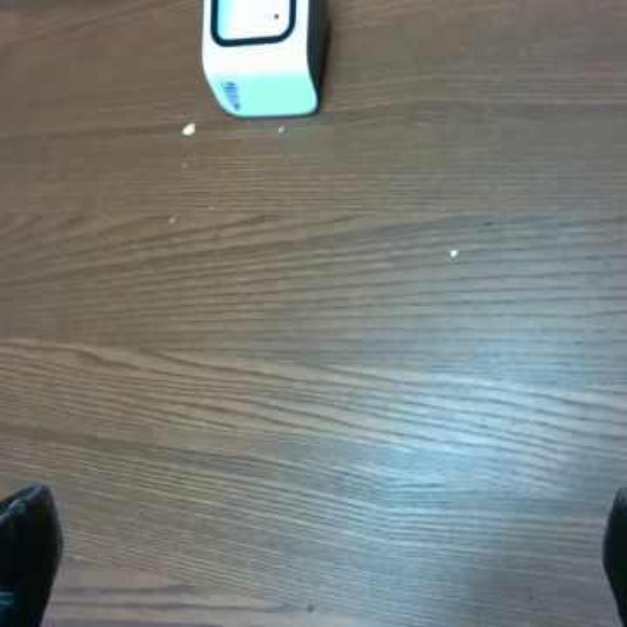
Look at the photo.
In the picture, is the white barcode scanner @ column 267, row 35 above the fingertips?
Yes.

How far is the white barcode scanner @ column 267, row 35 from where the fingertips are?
Looks like 42.2cm.

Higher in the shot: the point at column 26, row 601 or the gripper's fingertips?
In the shot, the gripper's fingertips appear higher than the point at column 26, row 601.

